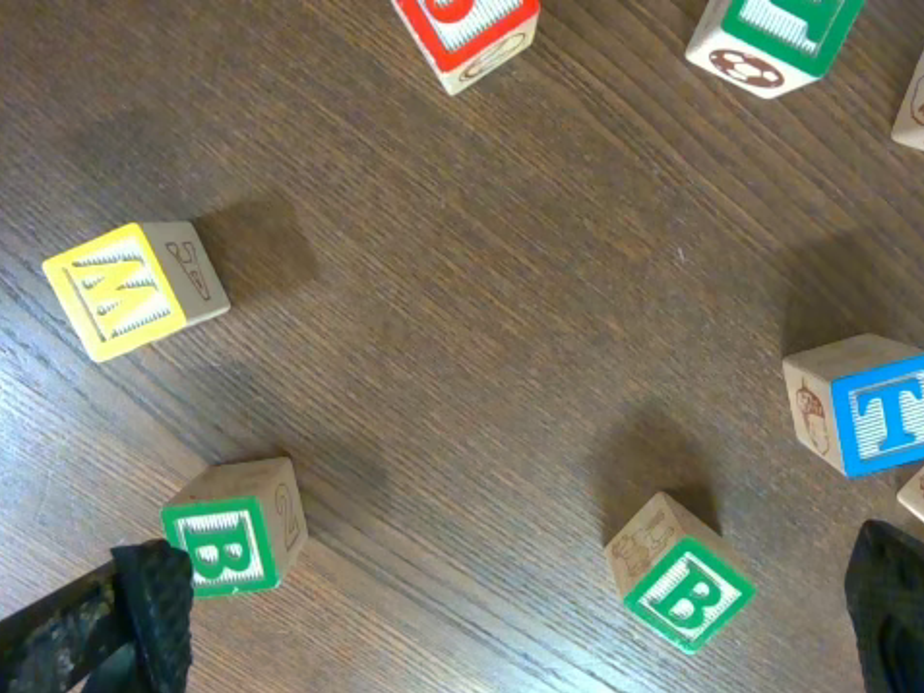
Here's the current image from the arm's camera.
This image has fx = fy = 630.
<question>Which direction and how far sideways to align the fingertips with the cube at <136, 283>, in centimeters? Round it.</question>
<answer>left by 10 centimeters</answer>
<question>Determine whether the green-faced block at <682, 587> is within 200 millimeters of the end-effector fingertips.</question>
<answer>yes</answer>
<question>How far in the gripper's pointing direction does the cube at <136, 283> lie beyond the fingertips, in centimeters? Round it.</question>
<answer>about 9 centimeters</answer>
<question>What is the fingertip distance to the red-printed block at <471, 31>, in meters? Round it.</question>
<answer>about 0.13 meters</answer>
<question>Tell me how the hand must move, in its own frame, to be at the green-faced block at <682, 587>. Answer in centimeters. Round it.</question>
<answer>right by 5 centimeters, down by 7 centimeters, forward by 7 centimeters</answer>
